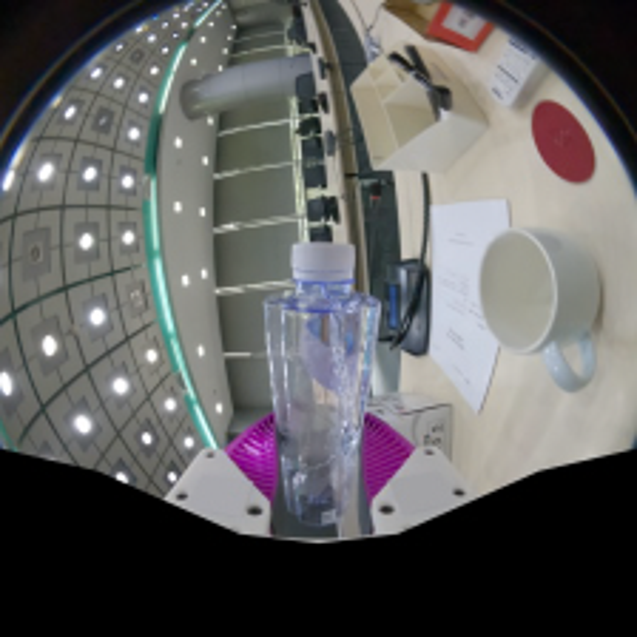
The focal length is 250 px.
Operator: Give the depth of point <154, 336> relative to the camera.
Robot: Roughly 2.63 metres from the viewpoint.
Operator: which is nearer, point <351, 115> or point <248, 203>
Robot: It looks like point <351, 115> is nearer.
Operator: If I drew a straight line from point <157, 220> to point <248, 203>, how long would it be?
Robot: Around 2.44 metres, point to point.
